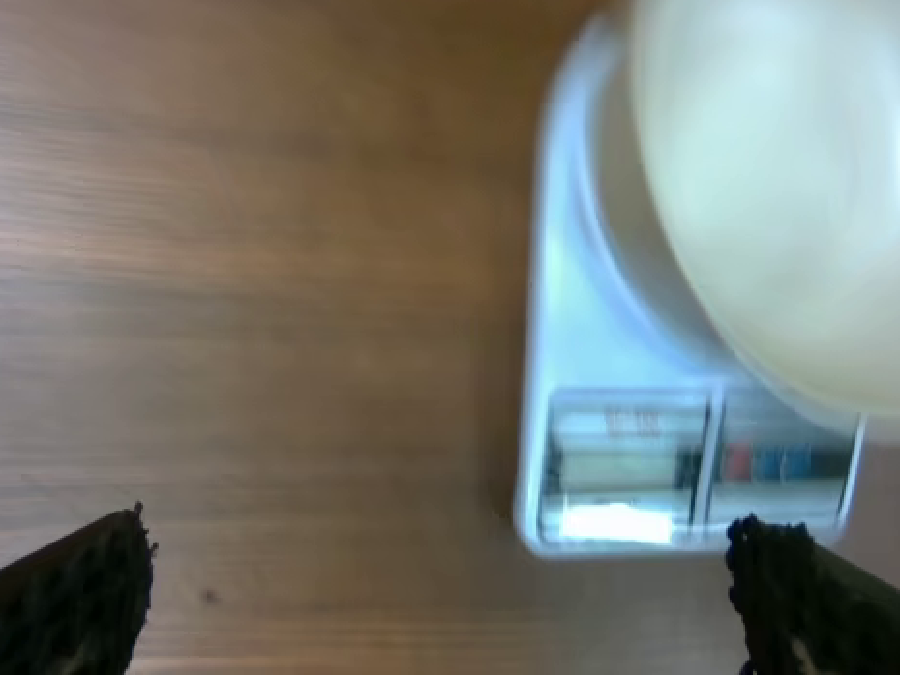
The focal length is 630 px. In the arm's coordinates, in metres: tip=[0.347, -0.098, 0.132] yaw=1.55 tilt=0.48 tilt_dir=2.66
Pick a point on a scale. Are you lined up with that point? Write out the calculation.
Scale: at (668, 449)
Where the gripper would land: (368, 408)
Offset right in the image ≈ 0.114 m
Offset up in the image ≈ -0.017 m
Image right, in the arm's axes = (cos(yaw), sin(yaw)) = (cos(1.55), sin(1.55)) = (0.021, 1.000)
Image up, in the arm's axes = (-sin(yaw), cos(yaw)) = (-1.000, 0.021)
Move = offset right × image right + offset up × image up = 0.114 × (0.021, 1.000) + (-0.017) × (-1.000, 0.021) = (0.019, 0.114) m
Goal = tip + move = (0.347, -0.098) + (0.019, 0.114) = (0.366, 0.016) m
Length of the move = √(0.019² + 0.114²) = 0.116 m
Lined up (within 0.02 m)? 0.116 ≥ 0.02, so no
